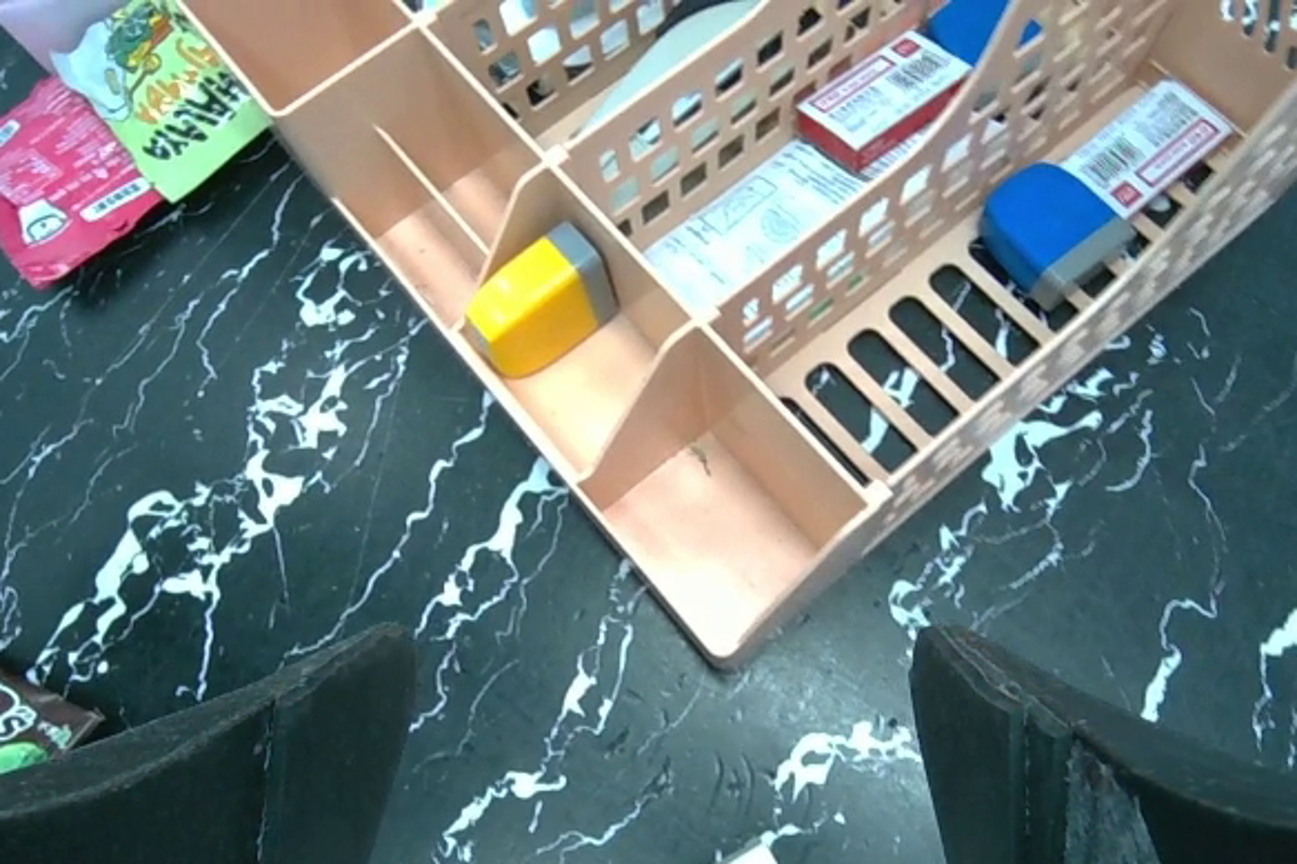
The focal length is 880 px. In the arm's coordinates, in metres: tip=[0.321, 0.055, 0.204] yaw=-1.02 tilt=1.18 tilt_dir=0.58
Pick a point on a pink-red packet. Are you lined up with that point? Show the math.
Pink-red packet: at (76, 194)
Where the gripper would land, going straight down: (709, 735)
Offset right in the picture: about -0.285 m
Offset up in the picture: about 0.241 m
Picture right, in the arm's axes = (cos(yaw), sin(yaw)) = (cos(-1.02), sin(-1.02)) = (0.523, -0.852)
Picture up, in the arm's axes = (-sin(yaw), cos(yaw)) = (0.852, 0.523)
Move = offset right * picture right + offset up * picture up = -0.285 * (0.523, -0.852) + 0.241 * (0.852, 0.523) = (0.056, 0.369) m
Target = tip + move = (0.321, 0.055) + (0.056, 0.369) = (0.377, 0.424) m
Distance to move = sqrt(0.056^2 + 0.369^2) = 0.373 m
Lined up (within 0.02 m)? 0.373 >= 0.02, so no
